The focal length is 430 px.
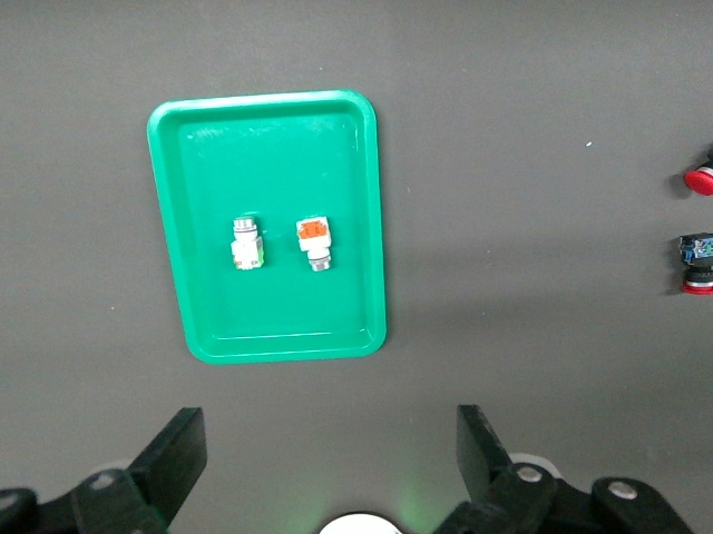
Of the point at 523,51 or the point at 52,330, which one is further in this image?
the point at 52,330

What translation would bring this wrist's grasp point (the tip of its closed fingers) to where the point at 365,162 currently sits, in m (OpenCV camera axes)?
(0.017, -0.189, 0.338)

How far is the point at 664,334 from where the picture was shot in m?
0.60

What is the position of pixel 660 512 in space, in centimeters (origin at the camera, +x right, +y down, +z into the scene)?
(6.3, 5.1, 9.0)

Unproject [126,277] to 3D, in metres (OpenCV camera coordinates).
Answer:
(-0.310, 0.008, 0.569)

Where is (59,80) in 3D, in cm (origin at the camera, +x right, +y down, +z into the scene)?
(-35.2, -22.4, 50.1)

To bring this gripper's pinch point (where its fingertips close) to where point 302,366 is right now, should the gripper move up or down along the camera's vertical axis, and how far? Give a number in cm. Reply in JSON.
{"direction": "down", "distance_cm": 7.1}

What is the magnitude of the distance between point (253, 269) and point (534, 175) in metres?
0.38

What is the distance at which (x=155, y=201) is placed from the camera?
54.1 centimetres

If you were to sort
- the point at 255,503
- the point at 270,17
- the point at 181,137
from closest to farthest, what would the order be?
the point at 270,17 < the point at 181,137 < the point at 255,503

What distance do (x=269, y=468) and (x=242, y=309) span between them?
26.2 centimetres

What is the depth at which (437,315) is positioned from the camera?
0.59m

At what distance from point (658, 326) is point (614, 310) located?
0.07m

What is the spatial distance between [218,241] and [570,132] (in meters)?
0.46

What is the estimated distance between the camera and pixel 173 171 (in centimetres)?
51.6

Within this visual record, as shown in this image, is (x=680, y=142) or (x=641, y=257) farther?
(x=641, y=257)

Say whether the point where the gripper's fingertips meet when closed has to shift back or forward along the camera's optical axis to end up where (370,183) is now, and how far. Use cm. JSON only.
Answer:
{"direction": "forward", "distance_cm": 34.4}

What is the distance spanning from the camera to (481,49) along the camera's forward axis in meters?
0.49

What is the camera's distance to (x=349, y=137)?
1.703 ft

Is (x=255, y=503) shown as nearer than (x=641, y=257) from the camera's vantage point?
No

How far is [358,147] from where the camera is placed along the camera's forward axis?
0.52 meters

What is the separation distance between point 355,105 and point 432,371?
36.8 centimetres

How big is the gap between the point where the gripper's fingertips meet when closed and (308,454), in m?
0.53

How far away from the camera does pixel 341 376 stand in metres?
0.61

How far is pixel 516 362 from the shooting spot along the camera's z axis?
0.61 metres

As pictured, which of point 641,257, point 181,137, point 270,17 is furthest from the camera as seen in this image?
point 641,257

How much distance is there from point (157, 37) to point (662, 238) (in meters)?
0.67
